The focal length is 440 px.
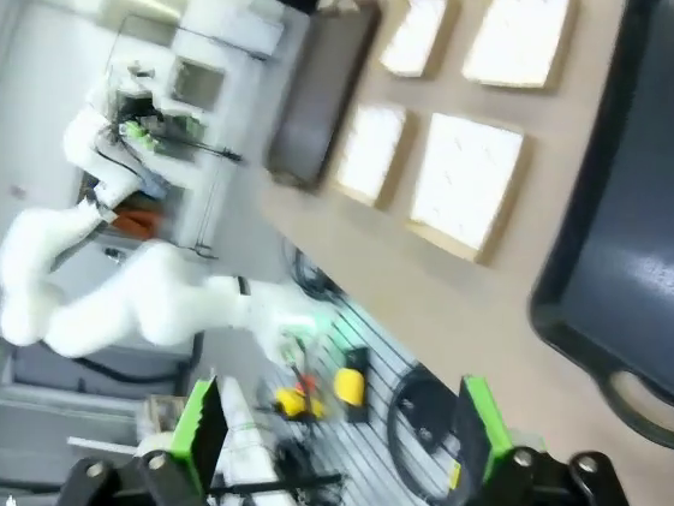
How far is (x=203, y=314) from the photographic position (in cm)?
84.1

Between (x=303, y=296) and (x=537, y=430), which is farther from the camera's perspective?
(x=303, y=296)

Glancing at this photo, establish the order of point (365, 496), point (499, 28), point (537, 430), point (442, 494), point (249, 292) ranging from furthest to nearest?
point (249, 292) > point (365, 496) > point (442, 494) > point (499, 28) > point (537, 430)

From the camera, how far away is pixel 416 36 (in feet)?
1.941

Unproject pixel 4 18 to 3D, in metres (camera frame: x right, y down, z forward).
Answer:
(-2.511, -1.807, 2.254)

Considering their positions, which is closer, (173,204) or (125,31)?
(125,31)

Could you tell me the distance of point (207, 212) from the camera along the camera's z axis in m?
3.974

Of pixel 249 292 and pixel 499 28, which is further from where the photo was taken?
pixel 249 292

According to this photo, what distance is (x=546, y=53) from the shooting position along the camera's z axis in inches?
14.87

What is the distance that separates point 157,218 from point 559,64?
12.320ft

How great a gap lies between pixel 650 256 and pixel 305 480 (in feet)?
1.952

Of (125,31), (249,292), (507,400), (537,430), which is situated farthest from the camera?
(125,31)

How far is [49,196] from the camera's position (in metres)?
3.259

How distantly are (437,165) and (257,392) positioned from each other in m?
0.902

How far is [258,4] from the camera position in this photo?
3.425 m

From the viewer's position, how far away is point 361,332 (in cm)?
82.7

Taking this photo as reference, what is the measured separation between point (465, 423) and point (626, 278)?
10.42 inches

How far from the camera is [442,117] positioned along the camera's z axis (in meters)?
0.484

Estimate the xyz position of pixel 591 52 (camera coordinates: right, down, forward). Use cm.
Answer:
(25.3, -20.2, 35.1)

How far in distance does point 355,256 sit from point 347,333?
0.274m

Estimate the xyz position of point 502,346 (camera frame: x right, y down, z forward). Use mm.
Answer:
(162, 90, 397)

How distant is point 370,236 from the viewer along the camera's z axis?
61.6cm

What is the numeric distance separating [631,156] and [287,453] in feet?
2.865
